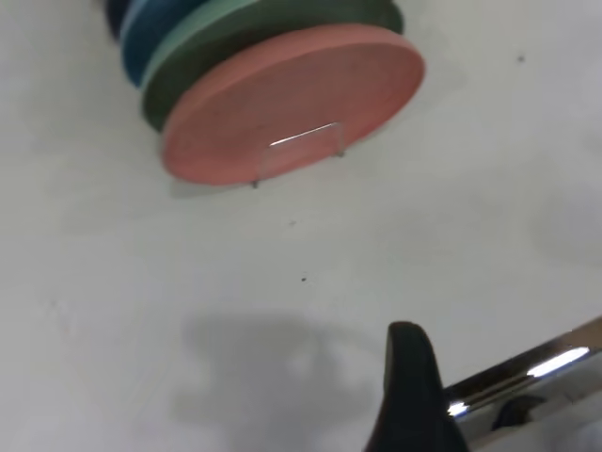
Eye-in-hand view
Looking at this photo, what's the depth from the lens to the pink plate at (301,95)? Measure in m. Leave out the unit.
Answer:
0.385
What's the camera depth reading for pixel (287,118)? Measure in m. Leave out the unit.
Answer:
0.413
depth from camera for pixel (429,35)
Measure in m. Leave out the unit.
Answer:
0.542
